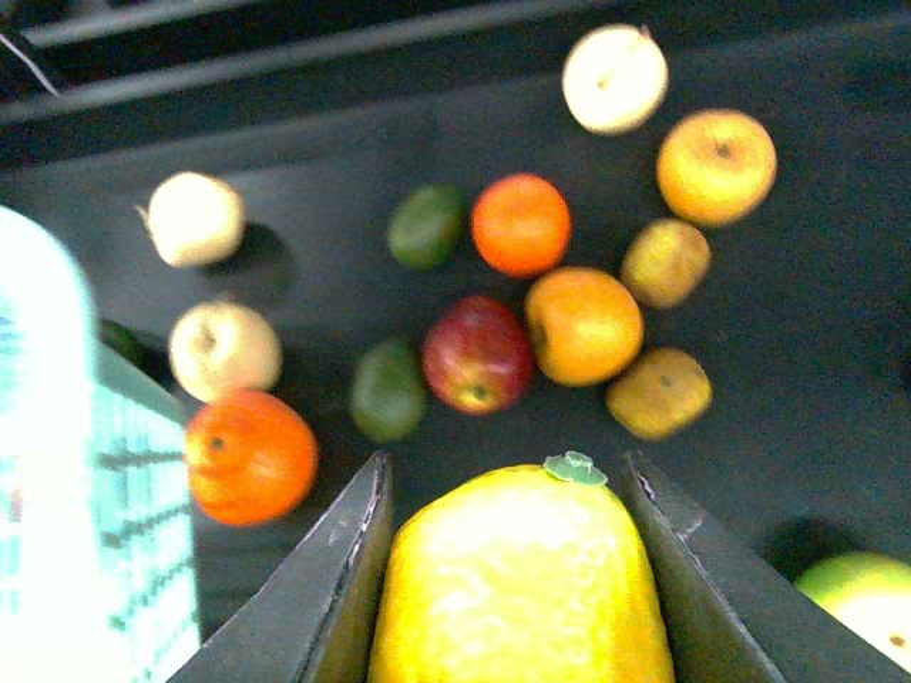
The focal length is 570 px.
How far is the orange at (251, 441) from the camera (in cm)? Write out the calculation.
Physical size ≈ 9.9 cm
Edges: (251, 390), (251, 524)
Size in pixels = 524 - 390 = 134 px
Depth = focal length * physical size / size in pixels = 570 * 9.9 / 134 = 42.1 cm
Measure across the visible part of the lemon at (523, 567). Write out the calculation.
Physical size ≈ 3.9 cm
Edges: (387, 567), (649, 567)
Size in pixels = 649 - 387 = 262 px
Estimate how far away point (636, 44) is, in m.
0.529
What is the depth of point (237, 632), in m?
0.061
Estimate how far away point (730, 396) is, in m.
0.448
